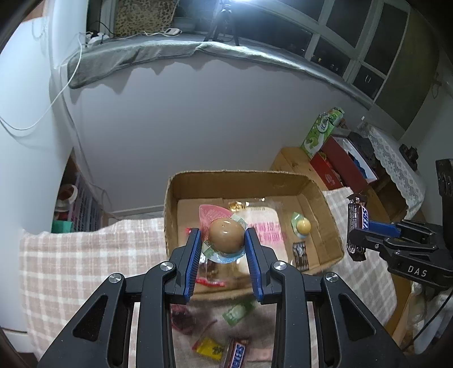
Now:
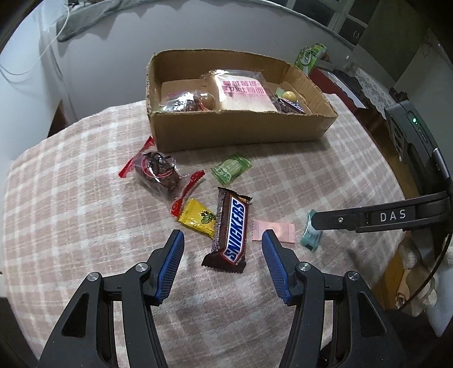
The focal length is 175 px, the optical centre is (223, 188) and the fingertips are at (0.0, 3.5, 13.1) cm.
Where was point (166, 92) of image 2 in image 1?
[182, 218]
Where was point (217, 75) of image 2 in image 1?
[237, 214]
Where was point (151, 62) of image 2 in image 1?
[168, 188]
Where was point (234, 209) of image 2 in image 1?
[236, 350]
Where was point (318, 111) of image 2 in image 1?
[327, 246]
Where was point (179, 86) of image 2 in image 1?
[196, 210]
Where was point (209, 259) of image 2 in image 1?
out of view
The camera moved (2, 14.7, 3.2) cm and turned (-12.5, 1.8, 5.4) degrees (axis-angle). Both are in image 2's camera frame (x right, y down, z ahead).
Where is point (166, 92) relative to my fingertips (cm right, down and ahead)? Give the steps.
In image 1: (182, 218)
Lens distortion: too large to triangulate
Estimated depth ~ 23.6 cm
Right of the camera ~ -9.0 cm
Down from the camera ~ -15.2 cm
From the fingertips = (right, down, depth) - fingertips = (-9.0, -15.2, 23.6) - (0.0, 3.5, 13.1) = (-9.0, -18.7, 10.5) cm
Between the fingers? no
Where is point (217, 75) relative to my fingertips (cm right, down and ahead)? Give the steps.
In image 1: (237, 214)
Lens distortion: too large to triangulate
Estimated depth ~ 22.2 cm
Right of the camera ~ -0.9 cm
Down from the camera ~ -16.9 cm
From the fingertips = (right, down, depth) - fingertips = (-0.9, -16.9, 22.2) - (0.0, 3.5, 13.1) = (-0.9, -20.4, 9.1) cm
Between the fingers? no
